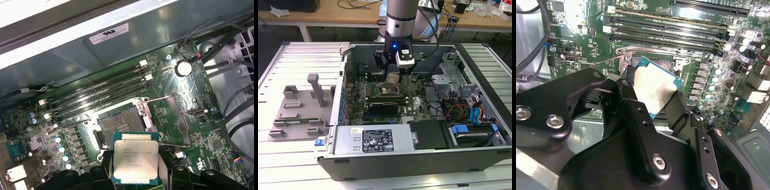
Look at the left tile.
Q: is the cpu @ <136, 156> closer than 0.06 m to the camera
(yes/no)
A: No.
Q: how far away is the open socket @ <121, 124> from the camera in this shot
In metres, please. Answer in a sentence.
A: Along the camera's viewing axis, the open socket @ <121, 124> is 0.230 m out.
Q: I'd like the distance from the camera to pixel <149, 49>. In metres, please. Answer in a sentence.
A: Pixel <149, 49> lies at roughly 0.223 m from the camera.
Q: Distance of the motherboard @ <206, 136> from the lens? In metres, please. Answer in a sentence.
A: The motherboard @ <206, 136> is at a depth of 0.234 m.
